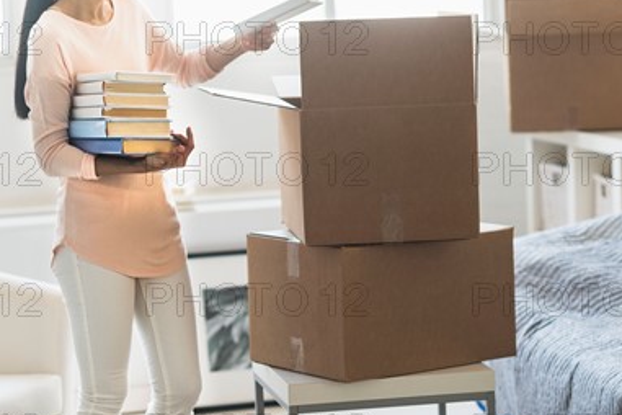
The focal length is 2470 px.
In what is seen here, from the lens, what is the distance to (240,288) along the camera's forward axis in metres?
8.06

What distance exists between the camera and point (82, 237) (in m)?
5.03

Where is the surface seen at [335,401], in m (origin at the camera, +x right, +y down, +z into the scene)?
(0.05, 0.37, 4.68)

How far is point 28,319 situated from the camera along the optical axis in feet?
20.4

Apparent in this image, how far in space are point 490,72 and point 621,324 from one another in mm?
3008

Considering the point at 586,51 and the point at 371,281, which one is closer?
the point at 371,281

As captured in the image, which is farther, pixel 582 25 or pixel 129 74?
pixel 582 25

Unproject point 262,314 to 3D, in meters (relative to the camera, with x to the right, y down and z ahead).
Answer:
(-0.10, 0.22, 5.03)

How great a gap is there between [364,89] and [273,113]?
4.19 metres

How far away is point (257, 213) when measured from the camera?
8.15 m

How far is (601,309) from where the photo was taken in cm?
623

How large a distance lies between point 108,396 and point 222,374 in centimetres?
287

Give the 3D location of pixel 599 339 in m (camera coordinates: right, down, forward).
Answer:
(0.68, 0.31, 5.84)

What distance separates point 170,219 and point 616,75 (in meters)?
3.22

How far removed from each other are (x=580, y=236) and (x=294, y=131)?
252 cm

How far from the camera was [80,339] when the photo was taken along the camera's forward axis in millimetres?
5110

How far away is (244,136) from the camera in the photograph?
28.3 feet

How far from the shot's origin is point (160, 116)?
16.4 feet

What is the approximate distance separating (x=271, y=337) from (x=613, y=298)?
1.55 meters

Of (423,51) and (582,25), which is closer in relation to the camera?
(423,51)

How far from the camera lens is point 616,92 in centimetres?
809
